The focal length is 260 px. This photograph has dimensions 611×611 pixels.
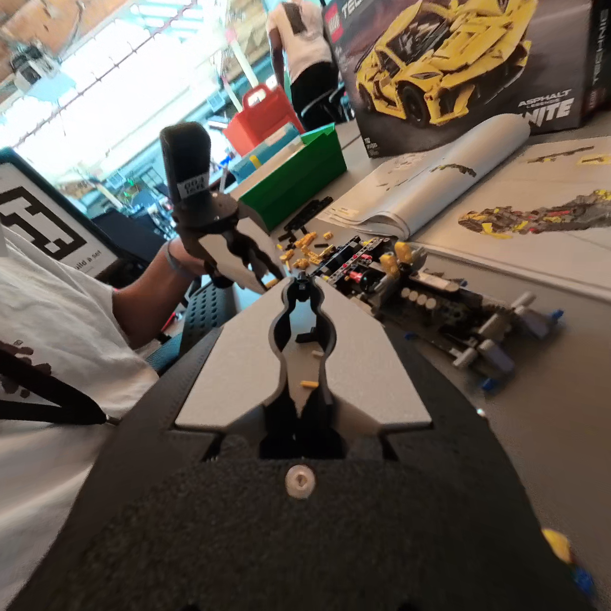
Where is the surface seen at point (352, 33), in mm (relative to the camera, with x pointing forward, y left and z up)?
(431, -78, 458)

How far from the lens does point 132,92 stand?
15.022 feet

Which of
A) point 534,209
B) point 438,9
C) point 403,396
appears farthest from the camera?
point 438,9

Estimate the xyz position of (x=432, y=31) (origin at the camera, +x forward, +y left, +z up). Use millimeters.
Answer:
(337, -167, 360)

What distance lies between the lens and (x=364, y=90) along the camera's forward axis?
19.17 inches

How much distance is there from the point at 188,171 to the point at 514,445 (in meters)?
0.347

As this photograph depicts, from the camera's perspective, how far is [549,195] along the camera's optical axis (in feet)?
0.784

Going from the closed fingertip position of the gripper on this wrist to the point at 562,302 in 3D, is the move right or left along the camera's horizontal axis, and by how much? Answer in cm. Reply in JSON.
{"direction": "right", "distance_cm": 17.5}

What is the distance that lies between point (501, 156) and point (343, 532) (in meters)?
0.401

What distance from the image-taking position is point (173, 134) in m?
0.233

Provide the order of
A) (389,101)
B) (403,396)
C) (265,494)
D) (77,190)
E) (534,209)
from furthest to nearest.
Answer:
(77,190), (389,101), (534,209), (403,396), (265,494)

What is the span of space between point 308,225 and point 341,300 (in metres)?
0.441

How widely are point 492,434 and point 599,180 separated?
0.298 meters

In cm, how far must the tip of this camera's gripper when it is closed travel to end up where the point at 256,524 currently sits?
12.1

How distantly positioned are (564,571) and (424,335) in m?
0.168

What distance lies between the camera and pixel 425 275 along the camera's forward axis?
19.4 cm

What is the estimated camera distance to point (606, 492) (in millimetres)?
112

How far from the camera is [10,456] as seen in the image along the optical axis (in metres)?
0.202

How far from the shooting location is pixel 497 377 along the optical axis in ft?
0.518

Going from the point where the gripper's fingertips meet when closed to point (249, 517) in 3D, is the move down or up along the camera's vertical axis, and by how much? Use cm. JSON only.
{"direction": "down", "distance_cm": 5.2}

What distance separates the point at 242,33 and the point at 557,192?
7.051 metres

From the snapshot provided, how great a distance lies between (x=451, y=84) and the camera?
0.359m

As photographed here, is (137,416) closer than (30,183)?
Yes

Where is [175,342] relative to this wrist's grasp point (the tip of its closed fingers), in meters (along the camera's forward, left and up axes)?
(0.367, 0.262, -0.091)

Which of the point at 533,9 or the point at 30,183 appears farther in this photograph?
the point at 30,183

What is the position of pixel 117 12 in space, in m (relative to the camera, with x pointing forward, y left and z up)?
(3.503, 2.573, 4.008)

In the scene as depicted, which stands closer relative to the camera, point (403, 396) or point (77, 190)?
point (403, 396)
